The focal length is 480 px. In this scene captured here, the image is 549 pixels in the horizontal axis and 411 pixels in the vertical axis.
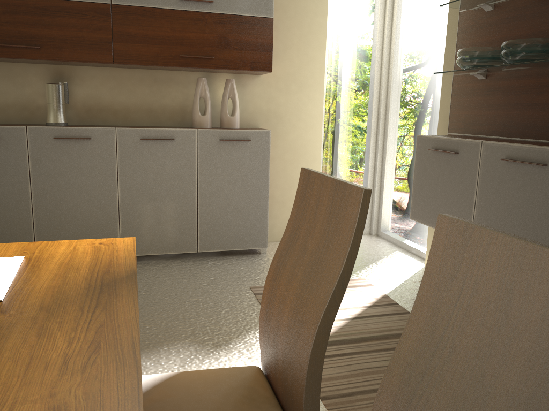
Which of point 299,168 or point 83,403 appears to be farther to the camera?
point 299,168

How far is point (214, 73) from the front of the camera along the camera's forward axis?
3.86 meters

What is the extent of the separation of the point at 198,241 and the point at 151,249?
1.18ft

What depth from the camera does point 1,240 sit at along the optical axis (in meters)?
3.33

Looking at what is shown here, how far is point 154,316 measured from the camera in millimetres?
2693

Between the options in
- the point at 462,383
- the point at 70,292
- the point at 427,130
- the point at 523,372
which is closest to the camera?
the point at 523,372

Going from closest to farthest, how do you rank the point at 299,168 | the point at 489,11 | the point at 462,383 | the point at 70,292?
the point at 462,383
the point at 70,292
the point at 489,11
the point at 299,168

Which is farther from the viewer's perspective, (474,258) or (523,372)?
(474,258)

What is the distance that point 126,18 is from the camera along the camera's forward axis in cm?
329

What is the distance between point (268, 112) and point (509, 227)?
2263 millimetres

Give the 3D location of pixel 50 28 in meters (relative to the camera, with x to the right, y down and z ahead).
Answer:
(-1.49, -1.18, 3.17)

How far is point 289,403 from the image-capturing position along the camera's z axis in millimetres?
1064

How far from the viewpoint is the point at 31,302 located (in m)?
0.90

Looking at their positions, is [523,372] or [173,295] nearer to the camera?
[523,372]

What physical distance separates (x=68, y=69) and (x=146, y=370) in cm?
245

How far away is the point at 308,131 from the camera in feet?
13.7

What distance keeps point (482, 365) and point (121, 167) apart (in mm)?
3231

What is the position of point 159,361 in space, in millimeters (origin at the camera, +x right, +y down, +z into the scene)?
(-536, 728, 2216)

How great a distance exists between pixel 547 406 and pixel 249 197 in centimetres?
334

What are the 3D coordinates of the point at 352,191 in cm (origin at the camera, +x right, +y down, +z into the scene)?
(16, -3, 95)

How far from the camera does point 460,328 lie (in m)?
0.62

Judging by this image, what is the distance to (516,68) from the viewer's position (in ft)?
8.55

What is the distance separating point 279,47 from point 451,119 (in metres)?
1.54
